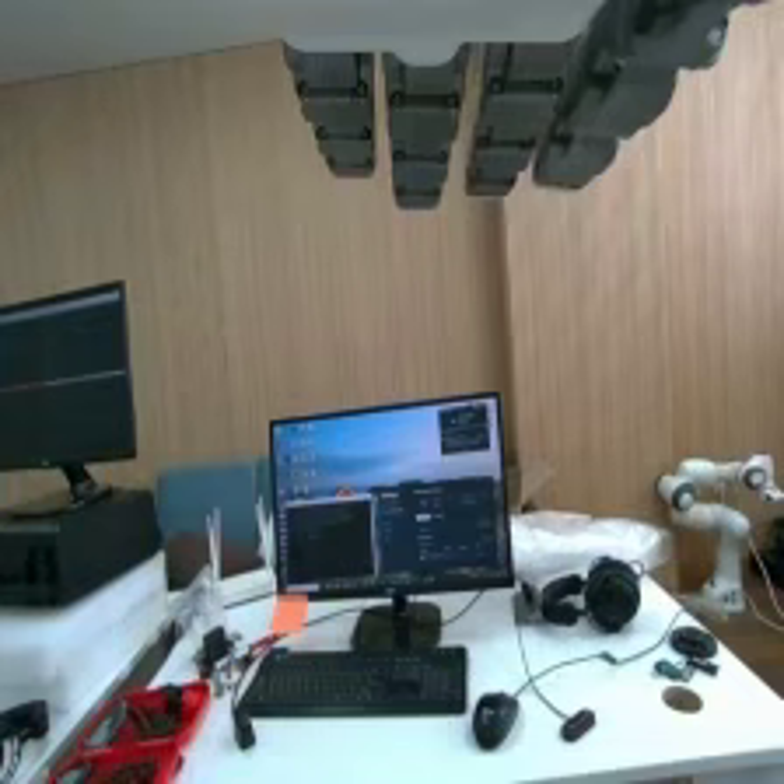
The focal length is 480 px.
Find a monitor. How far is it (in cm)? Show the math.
Location: (390, 498)
Endpoints: (270, 505), (500, 490)
Apparent span = √((500 − 270)² + (505 − 490)²) = 230 px
Actual span ≈ 53.7 cm
Depth = focal length × actual span ÷ apparent span = 480 × 53.7 ÷ 230 = 112.1 cm
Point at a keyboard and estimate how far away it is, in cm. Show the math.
Location: (355, 684)
Endpoints: (249, 684), (463, 680)
Apparent span = √((463 − 249)² + (684 − 680)²) = 214 px
Actual span ≈ 43.4 cm
Depth = focal length × actual span ÷ apparent span = 480 × 43.4 ÷ 214 = 97.3 cm
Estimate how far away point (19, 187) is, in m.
2.927
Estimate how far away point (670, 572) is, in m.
2.642
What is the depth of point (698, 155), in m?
2.535
